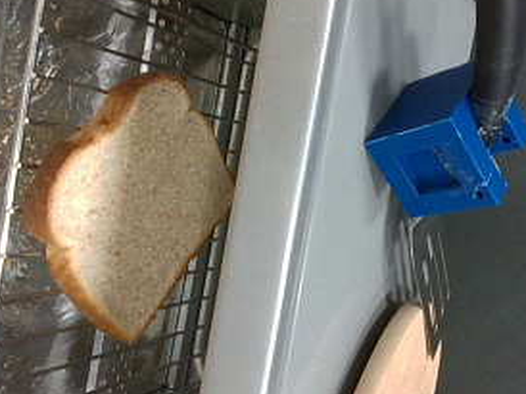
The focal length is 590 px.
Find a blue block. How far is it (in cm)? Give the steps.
Pixel: (427, 147)
Endpoints: (378, 163), (479, 134)
Apparent size = √((479 − 378)² + (163 − 134)²) = 105 px
True size ≈ 4.1 cm
Depth = focal length × true size ÷ apparent size = 590 × 4.1 ÷ 105 = 23.0 cm
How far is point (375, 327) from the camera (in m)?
0.284
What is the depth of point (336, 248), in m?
0.232
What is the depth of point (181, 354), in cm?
43.8
